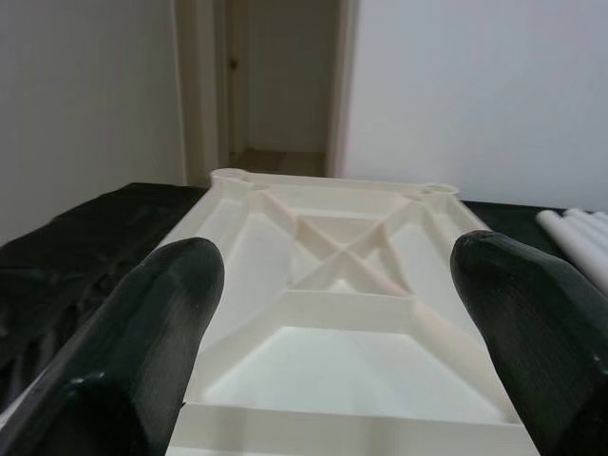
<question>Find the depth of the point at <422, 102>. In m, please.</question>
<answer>0.542 m</answer>
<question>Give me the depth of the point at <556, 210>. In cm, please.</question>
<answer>58.2 cm</answer>
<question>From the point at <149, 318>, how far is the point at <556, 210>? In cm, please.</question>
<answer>65.8 cm</answer>
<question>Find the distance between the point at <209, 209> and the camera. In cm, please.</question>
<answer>45.5 cm</answer>
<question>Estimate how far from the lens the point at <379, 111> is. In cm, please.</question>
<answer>54.9 cm</answer>
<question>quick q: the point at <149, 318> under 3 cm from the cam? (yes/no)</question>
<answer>no</answer>
